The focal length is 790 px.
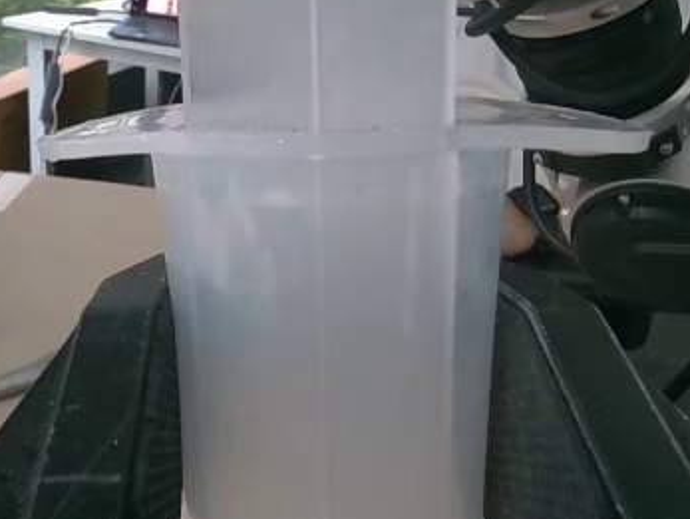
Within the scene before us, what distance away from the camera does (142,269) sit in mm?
88

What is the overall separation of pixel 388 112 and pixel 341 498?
0.129 feet

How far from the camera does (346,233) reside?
0.239ft

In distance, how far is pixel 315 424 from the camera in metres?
0.079

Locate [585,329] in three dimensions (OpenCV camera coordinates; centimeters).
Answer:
(2.2, 0.6, 7.7)

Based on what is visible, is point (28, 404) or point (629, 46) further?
point (629, 46)

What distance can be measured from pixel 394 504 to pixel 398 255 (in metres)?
0.027

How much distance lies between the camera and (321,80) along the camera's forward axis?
7.2 centimetres

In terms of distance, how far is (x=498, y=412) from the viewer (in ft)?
0.273

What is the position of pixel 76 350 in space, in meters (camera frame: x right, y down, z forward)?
(-0.025, 0.009, 0.071)

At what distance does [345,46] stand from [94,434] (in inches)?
1.59

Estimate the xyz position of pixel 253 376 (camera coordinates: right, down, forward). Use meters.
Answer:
(-0.009, 0.012, 0.079)

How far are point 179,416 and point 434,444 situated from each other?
2.7 cm

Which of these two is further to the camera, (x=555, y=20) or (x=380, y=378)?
(x=555, y=20)

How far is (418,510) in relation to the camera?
0.271 feet

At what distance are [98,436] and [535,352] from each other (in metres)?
0.040

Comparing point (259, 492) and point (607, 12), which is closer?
point (259, 492)

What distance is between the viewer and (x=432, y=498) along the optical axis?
8.3 cm

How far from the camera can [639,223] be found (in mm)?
309

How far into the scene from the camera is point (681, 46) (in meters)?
0.273

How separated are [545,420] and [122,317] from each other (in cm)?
4.1
